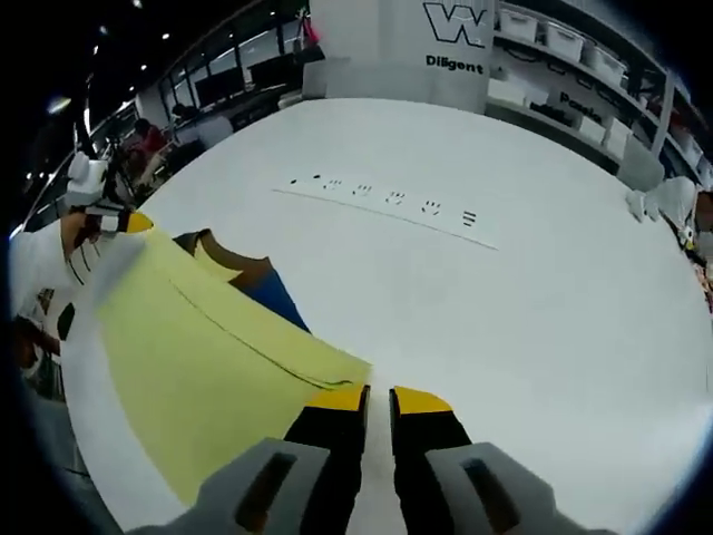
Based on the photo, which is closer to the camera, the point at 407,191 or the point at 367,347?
the point at 367,347

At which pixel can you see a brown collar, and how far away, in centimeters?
(230, 262), 20.2 centimeters

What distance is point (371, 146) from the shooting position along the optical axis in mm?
343

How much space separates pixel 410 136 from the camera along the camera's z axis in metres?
0.372

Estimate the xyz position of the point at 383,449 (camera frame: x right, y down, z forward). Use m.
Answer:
(0.008, 0.101, 0.111)

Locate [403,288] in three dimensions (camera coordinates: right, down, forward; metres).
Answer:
(0.026, 0.008, 0.179)

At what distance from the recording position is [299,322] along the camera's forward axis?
6.42 inches

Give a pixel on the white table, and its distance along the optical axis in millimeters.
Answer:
(535, 313), 157 millimeters

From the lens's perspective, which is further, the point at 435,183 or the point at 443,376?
the point at 435,183

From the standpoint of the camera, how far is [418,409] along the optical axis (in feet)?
0.267

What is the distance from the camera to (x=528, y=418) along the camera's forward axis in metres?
0.110

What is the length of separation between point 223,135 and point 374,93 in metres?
1.573

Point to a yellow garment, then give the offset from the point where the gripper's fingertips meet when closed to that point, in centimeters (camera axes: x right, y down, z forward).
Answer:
(202, 357), offset (-14.5, 0.8, 1.8)

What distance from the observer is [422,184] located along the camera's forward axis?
0.869ft

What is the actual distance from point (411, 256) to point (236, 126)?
2070mm

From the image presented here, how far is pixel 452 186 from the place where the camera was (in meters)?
0.263

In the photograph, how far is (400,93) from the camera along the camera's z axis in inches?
25.42

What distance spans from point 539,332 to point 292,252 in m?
0.224

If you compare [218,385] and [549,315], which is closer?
[218,385]

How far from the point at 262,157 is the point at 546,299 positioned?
471 millimetres
